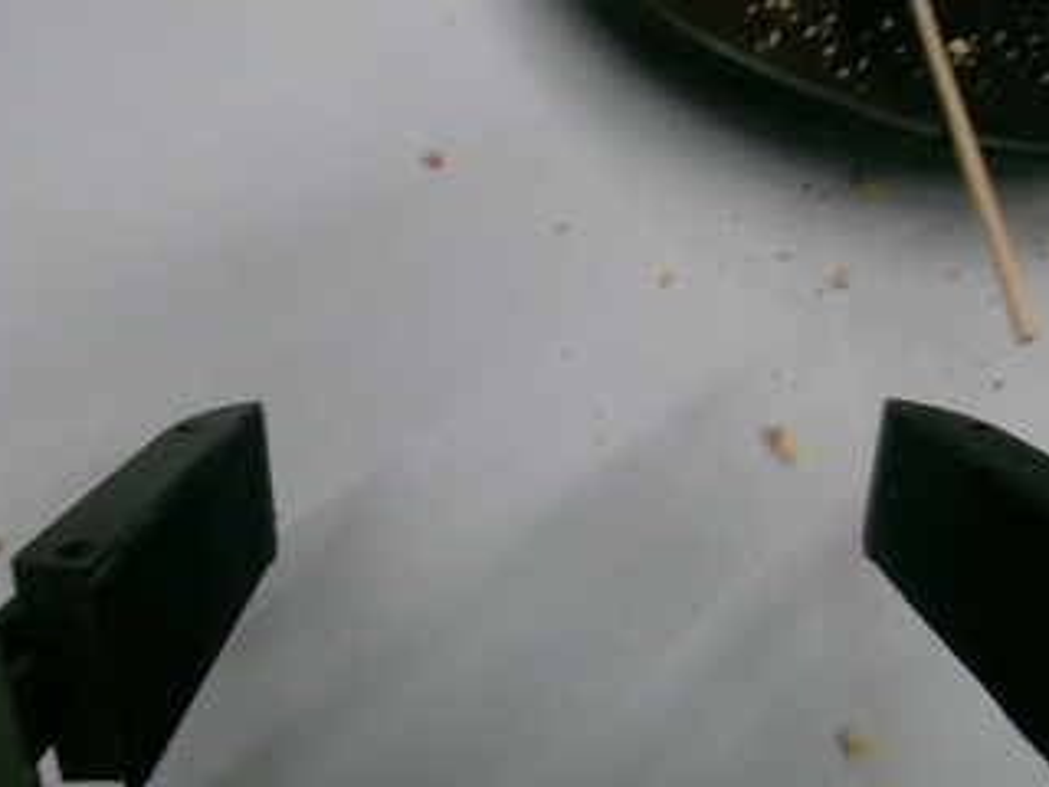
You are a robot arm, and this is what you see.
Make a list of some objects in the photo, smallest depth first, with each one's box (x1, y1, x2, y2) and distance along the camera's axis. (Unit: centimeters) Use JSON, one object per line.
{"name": "brown crumb", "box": [836, 728, 875, 761], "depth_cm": 10.6}
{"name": "brown crumb", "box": [764, 423, 800, 466], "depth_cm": 12.9}
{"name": "wooden stick", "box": [911, 0, 1036, 344], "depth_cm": 14.6}

